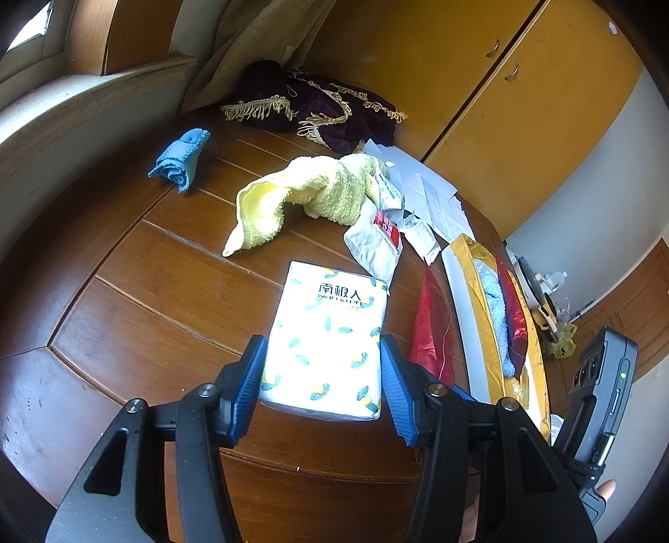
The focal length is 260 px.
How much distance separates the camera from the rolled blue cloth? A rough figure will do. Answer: 19 cm.
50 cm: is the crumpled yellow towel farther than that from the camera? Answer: Nope.
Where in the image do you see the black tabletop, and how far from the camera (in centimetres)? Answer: Not in view.
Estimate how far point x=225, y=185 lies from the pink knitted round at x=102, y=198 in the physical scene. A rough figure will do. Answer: Not in frame.
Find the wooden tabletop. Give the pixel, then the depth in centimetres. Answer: x=167, y=292, 15 cm
